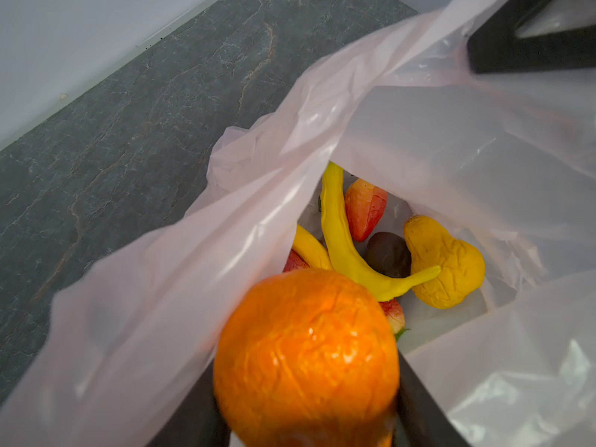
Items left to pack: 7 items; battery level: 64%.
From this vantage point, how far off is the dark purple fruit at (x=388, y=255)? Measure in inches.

Looks like 10.4 inches.

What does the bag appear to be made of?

The bag appears to be made of thin, translucent plastic.

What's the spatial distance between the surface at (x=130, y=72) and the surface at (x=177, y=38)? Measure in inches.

Best guess: 3.7 inches.

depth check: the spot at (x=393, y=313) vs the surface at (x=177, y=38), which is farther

The surface at (x=177, y=38) is the farther one.

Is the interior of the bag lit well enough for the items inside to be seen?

Yes, the interior of the bag is lit well enough for several colourful items to be seen.

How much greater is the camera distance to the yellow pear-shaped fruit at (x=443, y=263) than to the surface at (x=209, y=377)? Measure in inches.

By about 5.5 inches.

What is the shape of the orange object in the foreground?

The orange object is roughly spherical.

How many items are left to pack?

There are 7 items left to pack.

